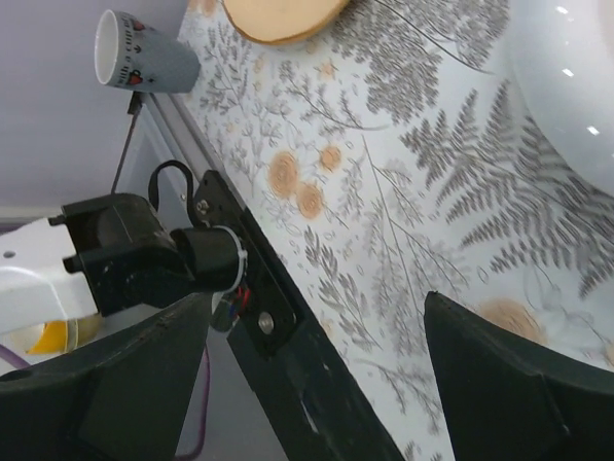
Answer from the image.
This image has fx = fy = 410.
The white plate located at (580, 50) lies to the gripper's right.
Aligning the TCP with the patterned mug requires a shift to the left.
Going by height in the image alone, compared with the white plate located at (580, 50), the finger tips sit lower.
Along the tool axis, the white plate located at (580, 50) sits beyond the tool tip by 8.7 cm.
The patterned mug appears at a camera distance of 38.4 cm.
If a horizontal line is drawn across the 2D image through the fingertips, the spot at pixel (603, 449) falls below it.
